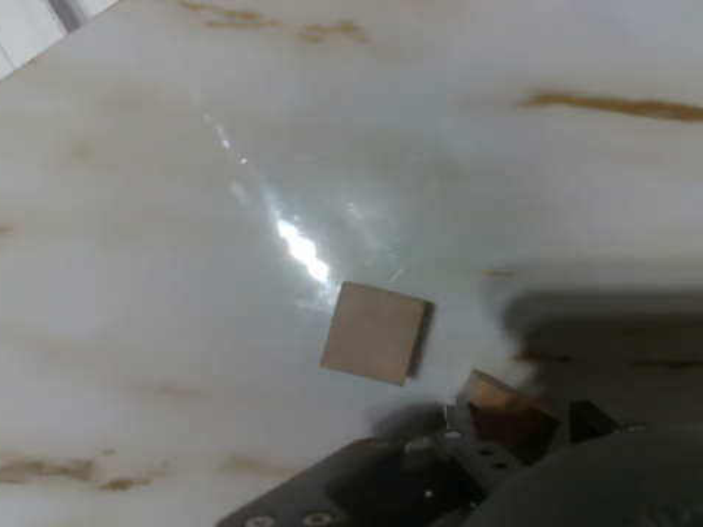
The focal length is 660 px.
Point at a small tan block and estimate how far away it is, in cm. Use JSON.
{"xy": [378, 315], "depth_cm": 21.9}
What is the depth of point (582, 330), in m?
0.248
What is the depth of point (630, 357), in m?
0.248
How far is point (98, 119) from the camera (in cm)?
25.2
